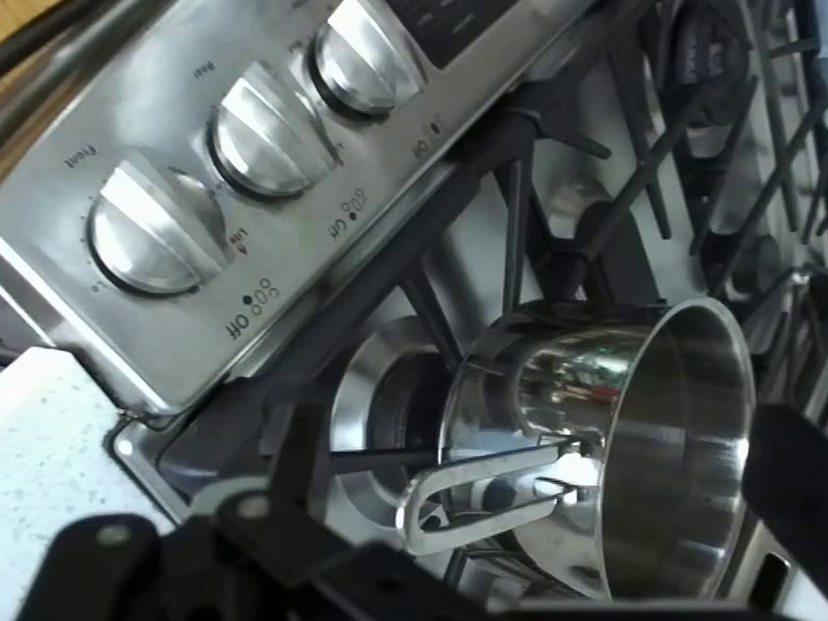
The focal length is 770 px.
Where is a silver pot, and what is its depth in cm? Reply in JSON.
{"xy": [600, 402], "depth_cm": 33.2}
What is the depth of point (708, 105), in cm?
63.1
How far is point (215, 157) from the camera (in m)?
0.327
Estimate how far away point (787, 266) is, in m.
0.797
